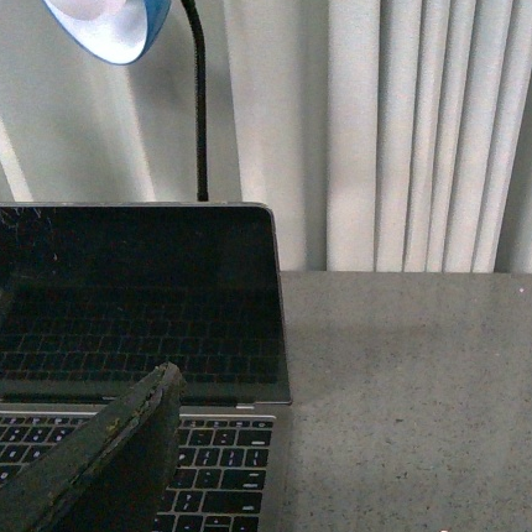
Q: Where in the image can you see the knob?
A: Knob not found.
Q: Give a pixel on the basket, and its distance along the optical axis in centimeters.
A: Not in frame.
